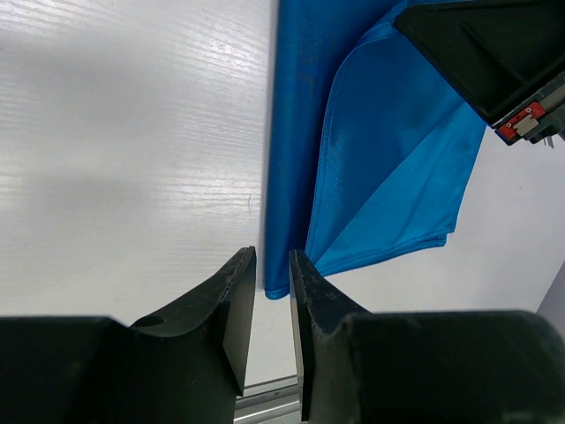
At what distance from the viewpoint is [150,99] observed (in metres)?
0.194

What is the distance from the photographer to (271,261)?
27.9cm

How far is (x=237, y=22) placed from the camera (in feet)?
0.657

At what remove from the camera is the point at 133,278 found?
23.1 cm

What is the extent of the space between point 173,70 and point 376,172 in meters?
0.182

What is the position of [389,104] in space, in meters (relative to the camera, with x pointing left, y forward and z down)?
(-0.084, 0.276, -0.090)

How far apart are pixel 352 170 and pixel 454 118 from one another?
123mm

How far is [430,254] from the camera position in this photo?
396 millimetres

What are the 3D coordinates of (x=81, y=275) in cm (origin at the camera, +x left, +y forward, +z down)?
(12.6, 21.3, 3.6)

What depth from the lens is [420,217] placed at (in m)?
0.355

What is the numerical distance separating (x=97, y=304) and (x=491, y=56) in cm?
27.5

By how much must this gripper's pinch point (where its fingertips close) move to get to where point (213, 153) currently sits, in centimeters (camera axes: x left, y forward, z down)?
(4.1, 7.6, -5.8)

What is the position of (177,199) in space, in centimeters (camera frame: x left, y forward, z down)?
(7.0, 22.5, -1.2)

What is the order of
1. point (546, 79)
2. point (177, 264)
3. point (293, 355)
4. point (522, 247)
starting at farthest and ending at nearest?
point (522, 247)
point (293, 355)
point (177, 264)
point (546, 79)

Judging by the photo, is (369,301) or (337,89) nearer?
(337,89)

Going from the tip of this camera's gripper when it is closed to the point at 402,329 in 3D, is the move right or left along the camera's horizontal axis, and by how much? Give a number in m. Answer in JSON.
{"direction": "right", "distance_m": 0.017}

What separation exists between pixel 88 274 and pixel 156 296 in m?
0.048

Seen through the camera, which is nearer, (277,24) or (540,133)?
(540,133)

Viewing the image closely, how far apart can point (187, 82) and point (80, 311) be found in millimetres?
158

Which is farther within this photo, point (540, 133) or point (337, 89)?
point (337, 89)

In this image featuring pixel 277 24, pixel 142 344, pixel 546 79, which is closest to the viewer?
pixel 142 344

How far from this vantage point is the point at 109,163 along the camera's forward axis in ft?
0.644

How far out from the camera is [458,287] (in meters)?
0.462

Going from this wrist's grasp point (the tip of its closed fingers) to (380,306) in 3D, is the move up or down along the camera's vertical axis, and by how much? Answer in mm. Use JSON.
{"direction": "down", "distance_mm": 85}

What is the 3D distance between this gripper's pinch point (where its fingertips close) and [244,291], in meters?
0.027

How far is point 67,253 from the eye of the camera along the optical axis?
20.4cm

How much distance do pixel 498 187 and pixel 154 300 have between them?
0.400 meters
